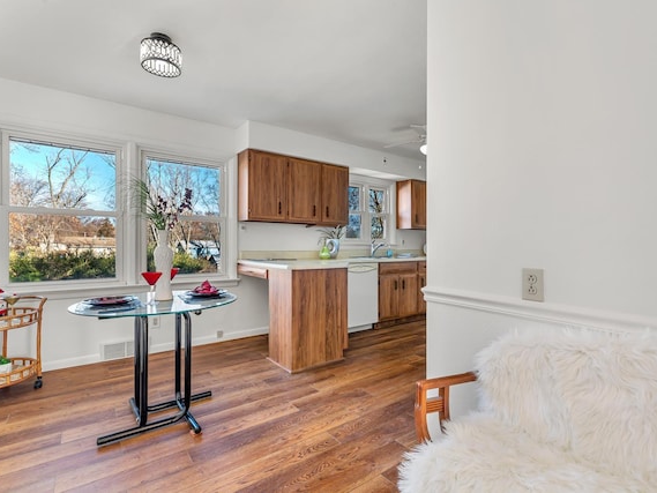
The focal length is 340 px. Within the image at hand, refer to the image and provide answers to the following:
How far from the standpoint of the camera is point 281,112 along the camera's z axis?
11.3 feet

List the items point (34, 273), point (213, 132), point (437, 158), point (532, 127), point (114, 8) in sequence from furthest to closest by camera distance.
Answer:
point (213, 132) > point (34, 273) > point (114, 8) > point (437, 158) > point (532, 127)

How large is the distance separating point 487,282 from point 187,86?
110 inches

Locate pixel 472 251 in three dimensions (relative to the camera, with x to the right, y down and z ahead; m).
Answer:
(0.63, 0.02, 1.47)

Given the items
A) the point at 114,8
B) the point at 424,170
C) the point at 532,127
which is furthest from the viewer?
the point at 424,170

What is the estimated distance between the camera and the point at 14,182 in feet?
9.50

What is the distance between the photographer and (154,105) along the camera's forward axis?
3.27 m

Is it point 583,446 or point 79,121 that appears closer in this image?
point 583,446

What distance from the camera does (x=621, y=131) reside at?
1.08 metres

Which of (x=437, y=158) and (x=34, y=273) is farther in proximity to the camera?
(x=34, y=273)

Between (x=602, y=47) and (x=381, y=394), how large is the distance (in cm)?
227

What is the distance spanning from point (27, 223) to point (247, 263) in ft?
6.19

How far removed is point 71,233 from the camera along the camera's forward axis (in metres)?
3.11

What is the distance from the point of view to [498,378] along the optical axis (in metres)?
1.16

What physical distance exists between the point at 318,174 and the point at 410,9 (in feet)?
7.89

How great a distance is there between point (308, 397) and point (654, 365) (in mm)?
1970

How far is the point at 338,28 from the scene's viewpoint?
209 cm

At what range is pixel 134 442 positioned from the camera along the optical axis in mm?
1880

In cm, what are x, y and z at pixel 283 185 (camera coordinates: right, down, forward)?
(-51, -70, 392)

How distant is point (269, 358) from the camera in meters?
3.21

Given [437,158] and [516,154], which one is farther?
[437,158]

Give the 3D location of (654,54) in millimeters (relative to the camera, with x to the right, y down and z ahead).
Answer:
(994, -585, 1017)

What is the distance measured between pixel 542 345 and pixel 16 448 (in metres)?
2.56
